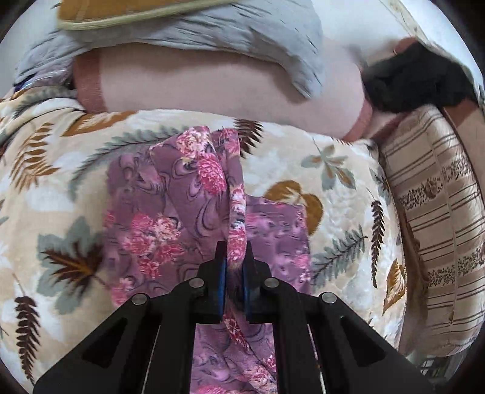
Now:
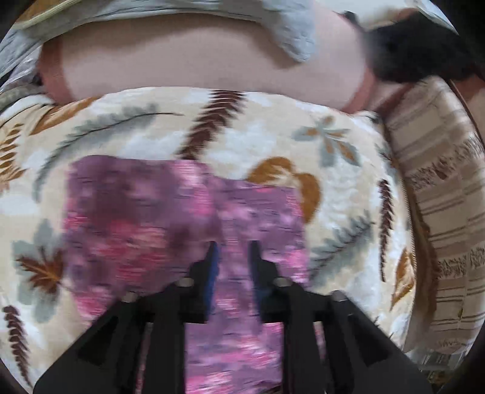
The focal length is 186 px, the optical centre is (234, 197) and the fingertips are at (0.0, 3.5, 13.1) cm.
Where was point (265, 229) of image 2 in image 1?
[280, 237]
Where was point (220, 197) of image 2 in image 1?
[246, 209]
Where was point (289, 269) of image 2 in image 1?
[298, 269]
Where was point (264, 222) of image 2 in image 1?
[279, 231]
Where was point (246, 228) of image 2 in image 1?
[266, 235]
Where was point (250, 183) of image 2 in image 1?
[268, 200]
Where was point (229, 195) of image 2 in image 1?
[253, 208]
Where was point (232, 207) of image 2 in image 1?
[255, 218]
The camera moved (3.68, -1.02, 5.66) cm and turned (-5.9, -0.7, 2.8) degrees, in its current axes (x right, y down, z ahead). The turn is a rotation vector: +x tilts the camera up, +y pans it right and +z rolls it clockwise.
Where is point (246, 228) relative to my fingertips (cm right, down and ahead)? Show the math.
In image 1: (266, 235)
Lens distortion: small
Without the rotation = (266, 235) rotated by (5.9, 0.7, -2.8) degrees = (269, 214)
Parallax in x = 269 - 246 = 23 px
Pixels from centre = 269 - 234 = 35 px
Depth = (focal length · move right - pixels from centre · move ahead) / parallax = (186 · 3.68 - 35 · 5.66) / 23 = (684.48 - 198.1) / 23 = 486.38 / 23 = 21.1 cm
Right of the camera = (x - centre x) · depth / focal length = (246 - 234) · 21.1 / 186 = 1.4 cm
Down from the camera = (y - centre y) · depth / focal length = (228 - 197) · 21.1 / 186 = 3.5 cm
From the fingertips = (right, down, depth) - fingertips = (1.4, 3.5, 21.1) - (0.0, 3.5, 13.1) = (1.4, 0.0, 8.0) cm
Between the fingers? no
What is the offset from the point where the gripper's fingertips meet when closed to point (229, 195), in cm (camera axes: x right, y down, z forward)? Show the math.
In image 1: (253, 208)
Lens distortion: small
Without the rotation = (253, 208) rotated by (5.9, 0.7, -2.8) degrees = (255, 188)
Parallax in x = 255 - 229 = 26 px
Pixels from centre = 255 - 234 = 21 px
Depth = (focal length · move right - pixels from centre · move ahead) / parallax = (186 · 3.68 - 21 · 5.66) / 26 = (684.48 - 118.86) / 26 = 565.62 / 26 = 21.8 cm
Right of the camera = (x - centre x) · depth / focal length = (229 - 234) · 21.8 / 186 = -0.6 cm
Down from the camera = (y - centre y) · depth / focal length = (195 - 197) · 21.8 / 186 = -0.2 cm
From the fingertips = (right, down, depth) - fingertips = (-0.6, -0.2, 21.8) - (0.0, 3.5, 13.1) = (-0.6, -3.7, 8.7) cm
Between the fingers? no
